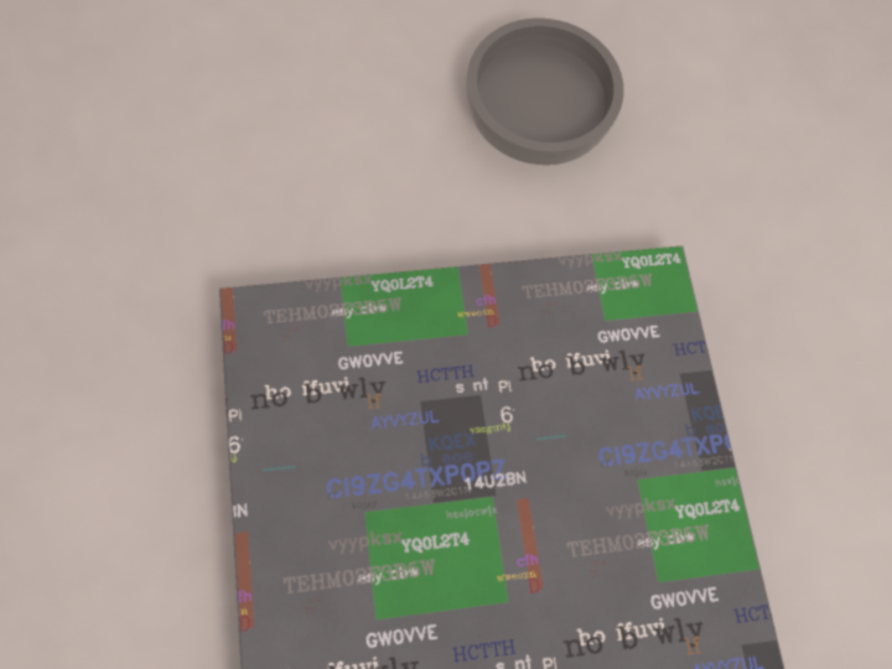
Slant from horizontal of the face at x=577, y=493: 0 deg
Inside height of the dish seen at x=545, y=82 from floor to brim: 0.012 meters
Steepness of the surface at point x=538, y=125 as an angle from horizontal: 0 deg
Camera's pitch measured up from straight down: 21 deg
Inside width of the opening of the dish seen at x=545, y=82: 0.062 meters
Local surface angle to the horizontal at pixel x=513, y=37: 83 deg
